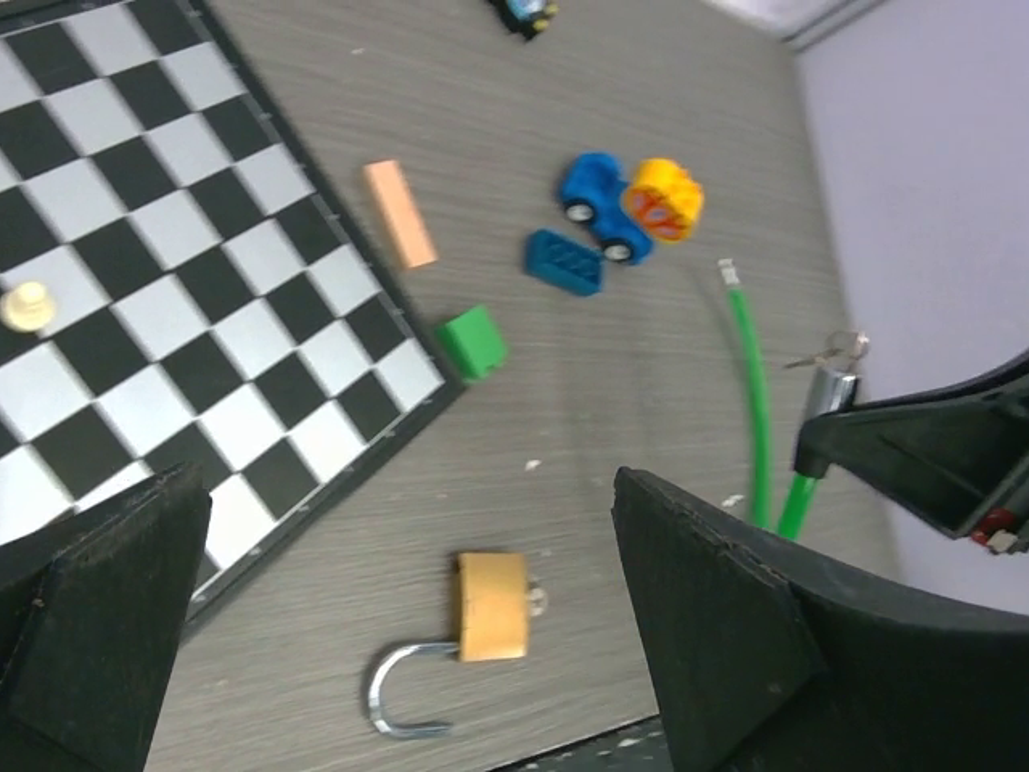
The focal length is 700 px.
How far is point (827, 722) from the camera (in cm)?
7.0
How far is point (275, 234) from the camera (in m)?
0.41
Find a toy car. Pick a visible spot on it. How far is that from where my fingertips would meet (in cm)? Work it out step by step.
Where the fingertips would meet: at (406, 474), depth ≈ 14.9 cm
Toy car: at (635, 213), depth ≈ 55.7 cm
Forward = object depth − fingertip depth = 55.7 − 14.9 = 40.8 cm
Right of the fingertips ≈ 17.6 cm
Down from the fingertips ≈ -15.9 cm
Distance = √(forward² + right² + down²) = √(40.8² + 17.6² + (-15.9)²) = 47.2 cm
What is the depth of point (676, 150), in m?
0.68
